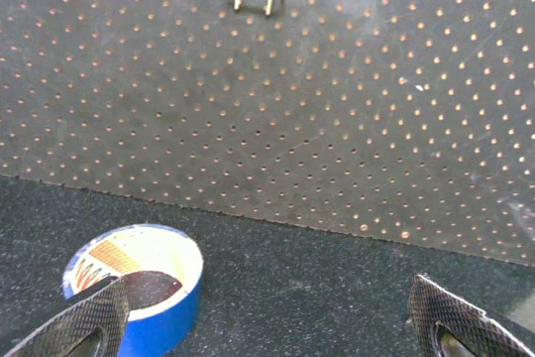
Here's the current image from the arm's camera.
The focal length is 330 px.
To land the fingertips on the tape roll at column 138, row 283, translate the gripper 11cm to the left, 12cm down and 12cm forward.
